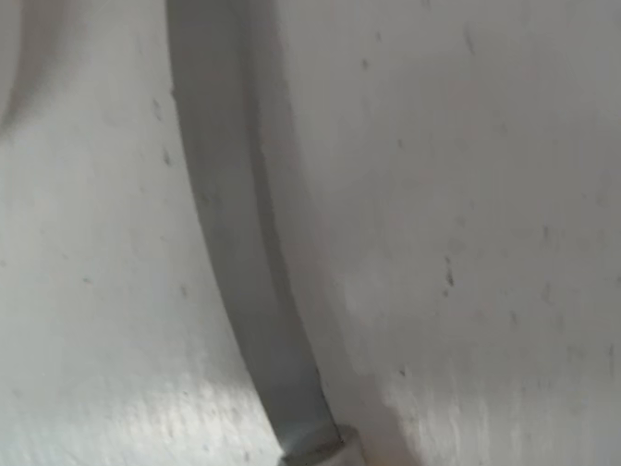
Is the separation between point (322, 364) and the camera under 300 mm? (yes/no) yes
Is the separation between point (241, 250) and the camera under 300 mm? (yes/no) yes
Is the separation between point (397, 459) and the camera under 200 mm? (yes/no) yes
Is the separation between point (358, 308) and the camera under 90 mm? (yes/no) no
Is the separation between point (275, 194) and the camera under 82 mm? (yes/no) no
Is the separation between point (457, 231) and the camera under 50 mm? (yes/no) no
